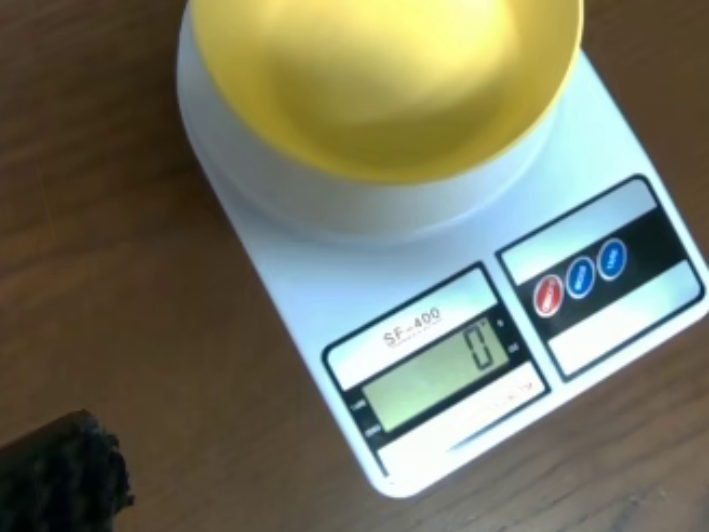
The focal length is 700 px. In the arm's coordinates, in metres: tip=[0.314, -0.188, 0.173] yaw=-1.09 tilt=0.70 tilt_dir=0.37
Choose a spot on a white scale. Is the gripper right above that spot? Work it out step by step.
White scale: pixel (288, 280)
Spot straight below the gripper: (408, 417)
Gap right in the picture ≈ -0.044 m
Gap up in the picture ≈ 0.047 m
Picture right, in the arm's axes = (cos(yaw), sin(yaw)) = (cos(-1.09), sin(-1.09)) = (0.462, -0.887)
Picture up, in the arm's axes = (-sin(yaw), cos(yaw)) = (0.887, 0.462)
Move = gap right × picture right + gap up × picture up = -0.044 × (0.462, -0.887) + 0.047 × (0.887, 0.462) = (0.021, 0.061) m
Target = tip + move = (0.314, -0.188) + (0.021, 0.061) = (0.335, -0.127) m
Distance to move = √(0.021² + 0.061²) = 0.065 m
Lined up (within 0.02 m)? 0.065 ≥ 0.02, so no
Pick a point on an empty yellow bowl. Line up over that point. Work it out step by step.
Empty yellow bowl: pixel (385, 3)
Spot straight below the gripper: (408, 417)
Gap right in the picture ≈ -0.013 m
Gap up in the picture ≈ 0.146 m
Picture right, in the arm's axes = (cos(yaw), sin(yaw)) = (cos(-1.09), sin(-1.09)) = (0.462, -0.887)
Picture up, in the arm's axes = (-sin(yaw), cos(yaw)) = (0.887, 0.462)
Move = gap right × picture right + gap up × picture up = -0.013 × (0.462, -0.887) + 0.146 × (0.887, 0.462) = (0.123, 0.079) m
Target = tip + move = (0.314, -0.188) + (0.123, 0.079) = (0.437, -0.109) m
Distance to move = √(0.123² + 0.079²) = 0.146 m
Lined up already (within 0.02 m)? 0.146 ≥ 0.02, so no
